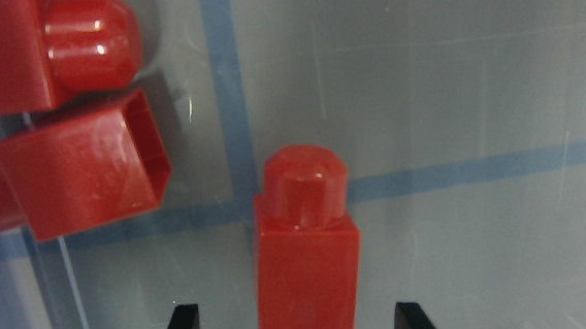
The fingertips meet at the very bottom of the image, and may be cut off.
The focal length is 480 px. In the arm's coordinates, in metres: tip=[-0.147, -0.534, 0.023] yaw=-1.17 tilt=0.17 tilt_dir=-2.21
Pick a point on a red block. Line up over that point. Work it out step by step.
Red block: at (307, 236)
Spot straight below the gripper: (295, 327)
Error right in the picture: about 0.003 m
Error up in the picture: about 0.037 m
Picture right, in the arm's axes = (cos(yaw), sin(yaw)) = (cos(-1.17), sin(-1.17)) = (0.390, -0.921)
Picture up, in the arm's axes = (-sin(yaw), cos(yaw)) = (0.921, 0.390)
Move = error right * picture right + error up * picture up = 0.003 * (0.390, -0.921) + 0.037 * (0.921, 0.390) = (0.035, 0.012) m
Target = tip + move = (-0.147, -0.534) + (0.035, 0.012) = (-0.112, -0.522) m
Distance to move = sqrt(0.035^2 + 0.012^2) = 0.037 m
Lined up already (within 0.02 m)? 0.037 >= 0.02, so no
